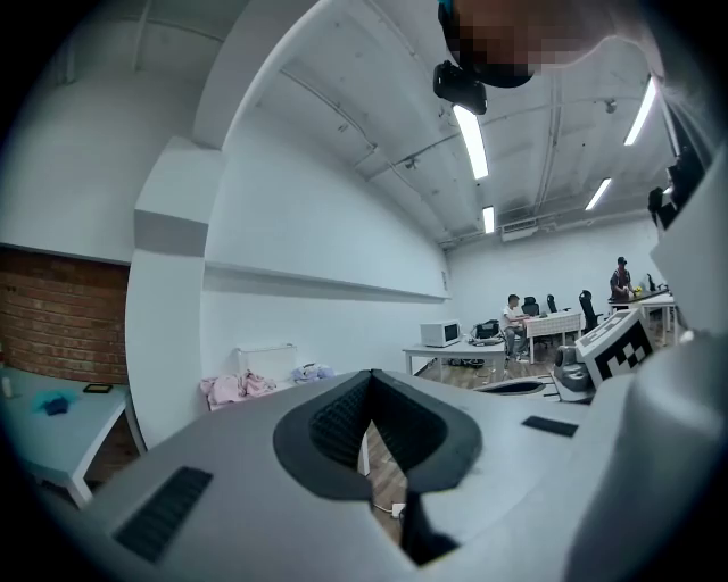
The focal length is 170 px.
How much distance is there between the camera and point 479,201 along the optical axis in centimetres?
292.4

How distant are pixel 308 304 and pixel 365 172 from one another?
195.0 centimetres

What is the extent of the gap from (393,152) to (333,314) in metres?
2.14

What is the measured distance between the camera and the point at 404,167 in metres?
2.12

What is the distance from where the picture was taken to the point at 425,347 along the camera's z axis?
5.788 feet

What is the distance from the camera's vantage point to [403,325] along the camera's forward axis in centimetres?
262.3

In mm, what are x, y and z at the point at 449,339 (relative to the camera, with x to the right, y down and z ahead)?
(896, 543, 1681)

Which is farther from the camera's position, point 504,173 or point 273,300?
point 504,173

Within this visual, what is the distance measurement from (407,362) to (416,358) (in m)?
1.25

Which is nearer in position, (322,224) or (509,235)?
(322,224)

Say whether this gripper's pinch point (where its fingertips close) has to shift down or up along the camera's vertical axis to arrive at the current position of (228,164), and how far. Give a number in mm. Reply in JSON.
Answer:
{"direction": "up", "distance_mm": 850}

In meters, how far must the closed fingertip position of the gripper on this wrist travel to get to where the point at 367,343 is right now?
1.93

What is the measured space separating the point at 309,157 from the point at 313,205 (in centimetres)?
59.9

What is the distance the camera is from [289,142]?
1.27 metres

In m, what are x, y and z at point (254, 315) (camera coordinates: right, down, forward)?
(-0.781, 0.189, 1.072)

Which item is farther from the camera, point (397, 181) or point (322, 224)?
point (397, 181)

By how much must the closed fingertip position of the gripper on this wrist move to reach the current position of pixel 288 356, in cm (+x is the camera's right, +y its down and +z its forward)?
(-49.0, 37.1, 86.6)

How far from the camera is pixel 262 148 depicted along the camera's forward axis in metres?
1.05

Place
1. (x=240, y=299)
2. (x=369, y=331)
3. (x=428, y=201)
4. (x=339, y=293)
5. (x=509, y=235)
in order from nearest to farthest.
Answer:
(x=240, y=299) → (x=339, y=293) → (x=369, y=331) → (x=428, y=201) → (x=509, y=235)

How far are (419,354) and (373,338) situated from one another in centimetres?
59.4

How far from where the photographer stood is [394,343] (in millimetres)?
2362

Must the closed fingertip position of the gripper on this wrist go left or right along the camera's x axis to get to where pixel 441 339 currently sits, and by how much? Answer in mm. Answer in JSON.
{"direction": "right", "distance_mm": 766}

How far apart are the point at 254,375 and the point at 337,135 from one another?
2.34m

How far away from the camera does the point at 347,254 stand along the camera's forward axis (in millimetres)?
1677

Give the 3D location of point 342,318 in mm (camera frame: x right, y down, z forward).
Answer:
(-231, 309, 1716)

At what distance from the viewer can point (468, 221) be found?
3636 millimetres

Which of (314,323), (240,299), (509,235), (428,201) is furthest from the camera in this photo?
(509,235)
